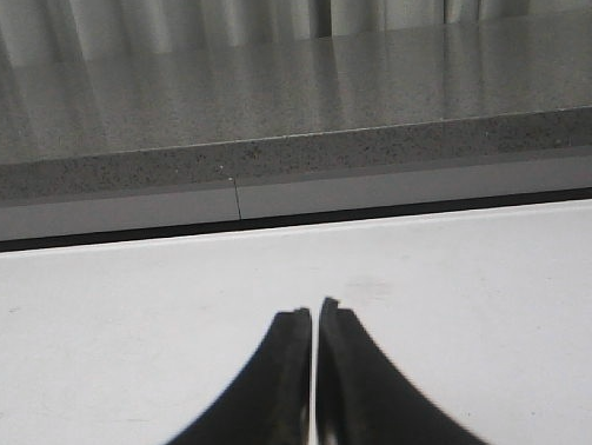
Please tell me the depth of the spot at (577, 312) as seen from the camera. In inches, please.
16.2 in

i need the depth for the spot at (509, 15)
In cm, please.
112.6 cm

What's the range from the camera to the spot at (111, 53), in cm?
117.7 cm

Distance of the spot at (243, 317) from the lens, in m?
0.455 m

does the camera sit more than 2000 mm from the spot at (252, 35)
No

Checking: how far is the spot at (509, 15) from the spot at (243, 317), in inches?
37.2 in

